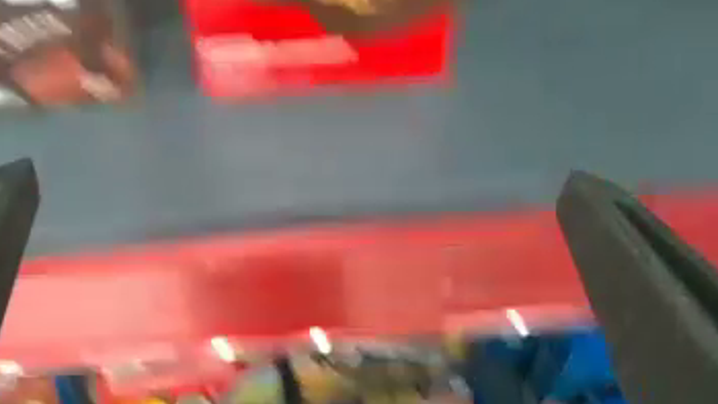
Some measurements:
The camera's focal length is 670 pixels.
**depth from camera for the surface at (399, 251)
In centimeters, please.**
around 22.9 centimeters

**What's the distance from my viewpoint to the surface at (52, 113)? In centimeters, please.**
around 24.8 centimeters

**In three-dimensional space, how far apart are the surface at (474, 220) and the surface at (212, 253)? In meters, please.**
around 0.086 meters

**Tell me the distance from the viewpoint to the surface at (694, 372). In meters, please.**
around 0.095 meters

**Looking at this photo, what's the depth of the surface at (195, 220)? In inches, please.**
around 8.5 inches

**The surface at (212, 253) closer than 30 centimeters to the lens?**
yes

